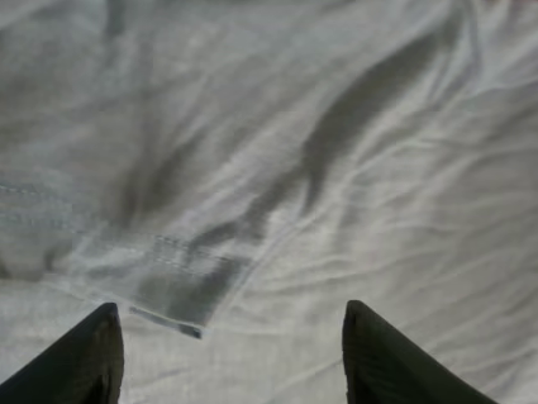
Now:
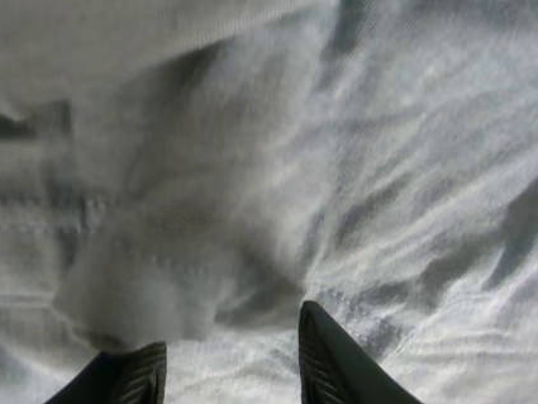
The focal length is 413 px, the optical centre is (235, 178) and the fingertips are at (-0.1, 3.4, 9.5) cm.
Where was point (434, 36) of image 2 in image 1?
[185, 15]
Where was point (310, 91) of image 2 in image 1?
[97, 70]
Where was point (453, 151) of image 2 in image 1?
[240, 104]
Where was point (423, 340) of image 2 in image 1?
[272, 275]
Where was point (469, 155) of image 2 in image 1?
[254, 106]
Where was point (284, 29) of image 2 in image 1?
[51, 20]
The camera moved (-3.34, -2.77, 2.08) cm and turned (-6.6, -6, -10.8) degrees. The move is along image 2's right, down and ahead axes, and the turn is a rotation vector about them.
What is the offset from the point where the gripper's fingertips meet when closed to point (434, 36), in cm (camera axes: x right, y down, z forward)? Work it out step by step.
In image 1: (185, 15)
Lens distortion: small
Corrected for the turn = (185, 15) rotated by (6.6, 6, 10.8) degrees = (264, -45)
Parallax in x = 264 − 434 = -170 px
Pixels from centre = 264 − 235 = 29 px
Depth = (focal length × move right − pixels from centre × move ahead) / parallax = (413 × (-3.34) − 29 × 2.08) / (-170) = (-1379.42 − 60.32) / (-170) = -1439.74 / (-170) = 8.5 cm
Right of the camera = (x − centre x) × depth / focal length = (434 − 235) × 8.5 / 413 = 4.1 cm
Down from the camera = (y − centre y) × depth / focal length = (36 − 178) × 8.5 / 413 = -2.9 cm
From the fingertips = (right, down, depth) − fingertips = (4.1, -2.9, 8.5) − (-0.1, 3.4, 9.5) = (4.2, -6.3, -1.0) cm
Between the fingers? no
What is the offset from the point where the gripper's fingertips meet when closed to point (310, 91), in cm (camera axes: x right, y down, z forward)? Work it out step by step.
In image 1: (97, 70)
Lens distortion: small
Corrected for the turn = (97, 70) rotated by (6.6, 6, 10.8) degrees = (166, 1)
Parallax in x = 166 − 310 = -144 px
Pixels from centre = 166 − 235 = -69 px
Depth = (focal length × move right − pixels from centre × move ahead) / parallax = (413 × (-3.34) − (-69) × 2.08) / (-144) = (-1379.42 − (-143.52)) / (-144) = -1235.9 / (-144) = 8.6 cm
Right of the camera = (x − centre x) × depth / focal length = (310 − 235) × 8.6 / 413 = 1.6 cm
Down from the camera = (y − centre y) × depth / focal length = (91 − 178) × 8.6 / 413 = -1.8 cm
From the fingertips = (right, down, depth) − fingertips = (1.6, -1.8, 8.6) − (-0.1, 3.4, 9.5) = (1.7, -5.2, -0.9) cm
Between the fingers? no
